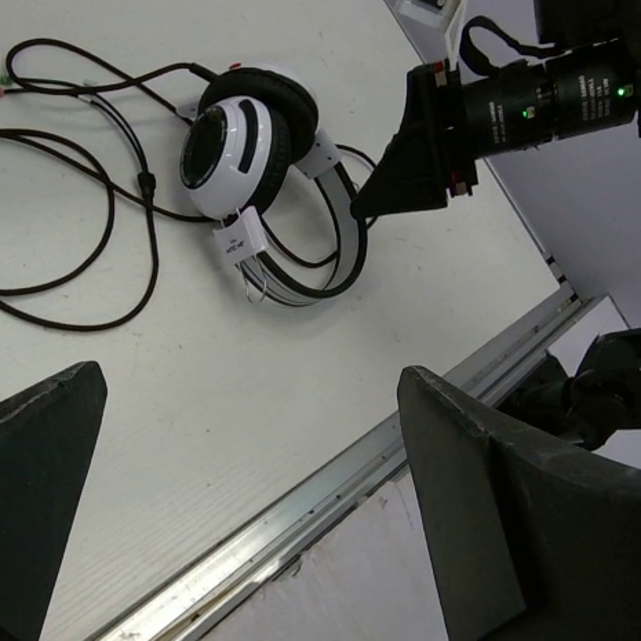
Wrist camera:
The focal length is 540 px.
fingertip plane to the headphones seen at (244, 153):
25 cm
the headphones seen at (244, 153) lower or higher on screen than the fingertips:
higher
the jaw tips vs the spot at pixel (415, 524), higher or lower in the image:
higher
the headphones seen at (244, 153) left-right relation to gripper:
left
